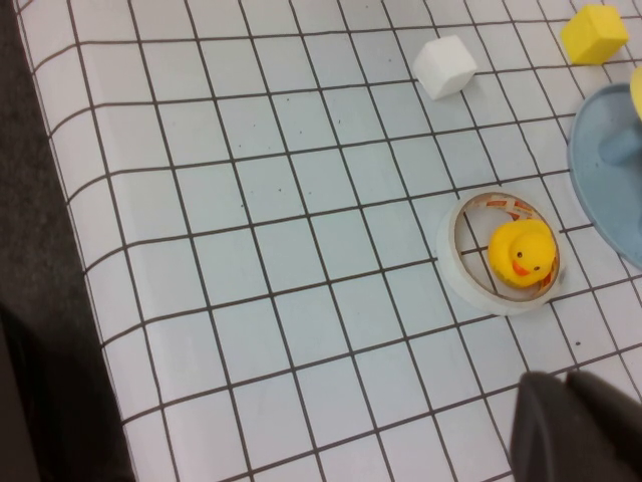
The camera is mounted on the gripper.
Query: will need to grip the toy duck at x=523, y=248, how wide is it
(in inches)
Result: Best guess: 1.6 in.
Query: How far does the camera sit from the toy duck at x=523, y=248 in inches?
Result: Somewhere near 15.0 in.
